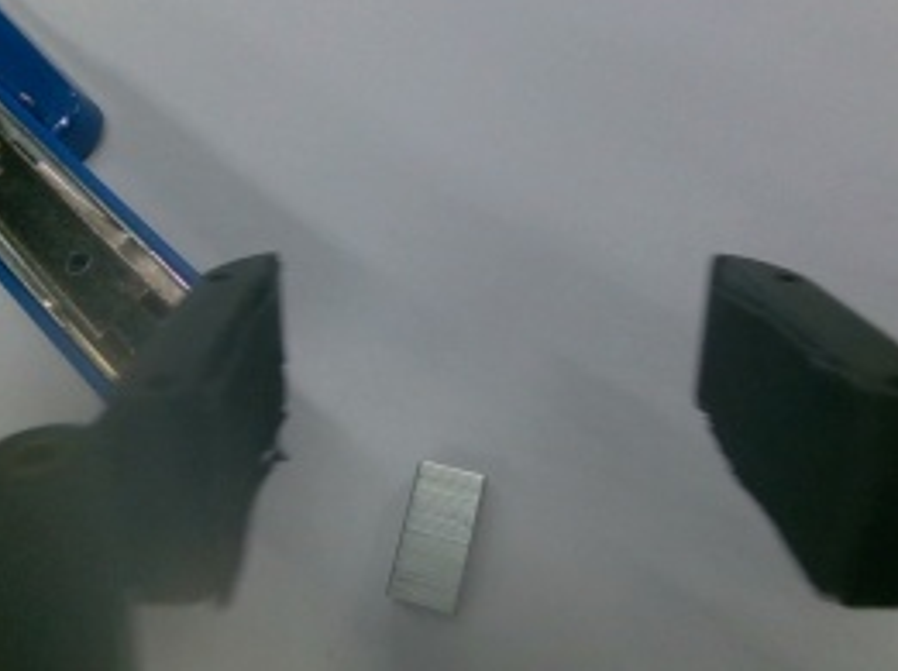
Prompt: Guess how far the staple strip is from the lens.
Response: 13.8 centimeters

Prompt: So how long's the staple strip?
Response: 2.5 centimeters

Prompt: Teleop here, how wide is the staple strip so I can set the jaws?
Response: 1.3 centimeters

